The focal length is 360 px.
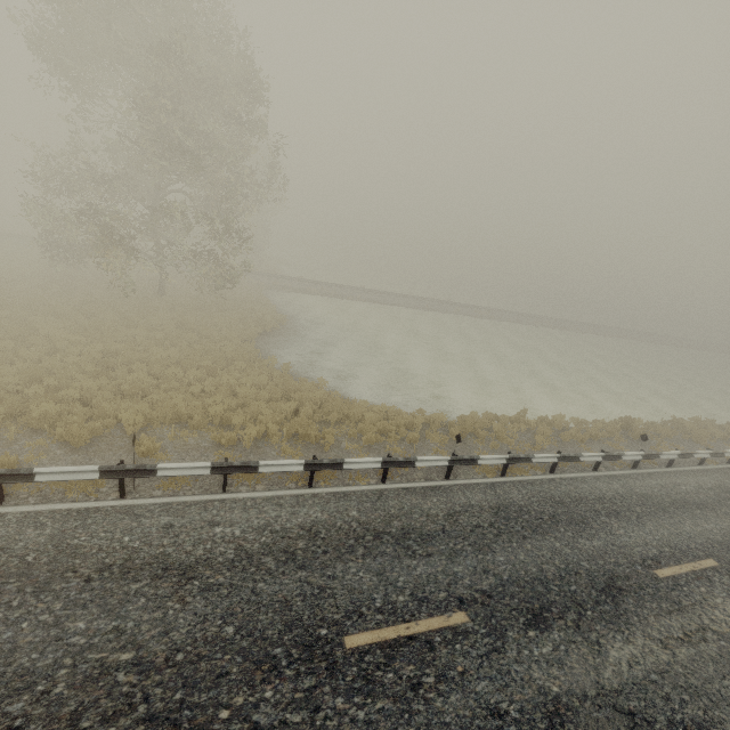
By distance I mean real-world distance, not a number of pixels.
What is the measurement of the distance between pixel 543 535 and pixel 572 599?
1714 mm

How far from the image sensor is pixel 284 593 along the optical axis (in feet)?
20.1

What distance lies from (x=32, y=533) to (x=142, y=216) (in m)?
18.0

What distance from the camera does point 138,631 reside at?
17.0 ft

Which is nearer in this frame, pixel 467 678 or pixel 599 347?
pixel 467 678

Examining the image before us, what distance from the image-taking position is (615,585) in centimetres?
767

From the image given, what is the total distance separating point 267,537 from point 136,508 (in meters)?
2.74

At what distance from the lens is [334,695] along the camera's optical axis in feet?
16.1

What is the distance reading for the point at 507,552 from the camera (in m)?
8.00

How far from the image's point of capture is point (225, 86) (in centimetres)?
1819

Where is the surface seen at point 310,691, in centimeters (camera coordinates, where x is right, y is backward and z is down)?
(-73, -490, 439)

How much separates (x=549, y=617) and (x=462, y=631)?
1828 mm

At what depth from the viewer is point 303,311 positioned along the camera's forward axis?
29.5 m

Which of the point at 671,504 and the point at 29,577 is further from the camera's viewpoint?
the point at 671,504

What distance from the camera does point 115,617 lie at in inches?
209

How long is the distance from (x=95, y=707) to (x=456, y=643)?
16.3ft

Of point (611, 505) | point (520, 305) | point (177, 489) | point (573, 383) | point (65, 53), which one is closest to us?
point (177, 489)

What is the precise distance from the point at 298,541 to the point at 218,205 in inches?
752

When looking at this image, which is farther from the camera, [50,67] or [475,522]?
[50,67]

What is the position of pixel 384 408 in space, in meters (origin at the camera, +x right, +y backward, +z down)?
(0.74, -13.57, 1.63)

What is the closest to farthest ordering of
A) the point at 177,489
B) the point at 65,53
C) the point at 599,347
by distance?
the point at 177,489 → the point at 65,53 → the point at 599,347

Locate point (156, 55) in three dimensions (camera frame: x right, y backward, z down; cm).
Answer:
(-864, -1515, -1285)

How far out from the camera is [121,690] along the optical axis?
4535 millimetres
